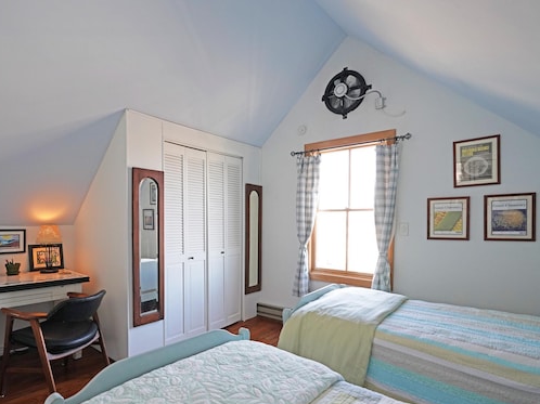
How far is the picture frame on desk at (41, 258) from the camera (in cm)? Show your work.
Edges: (28, 257), (63, 257)
Actual span ≈ 36.8 cm
Span in pixels = 63 − 28 = 35 px
Focal length ≈ 320 px
Depth = focal length × actual span / span in pixels = 320 × 36.8 / 35 = 336.5 cm
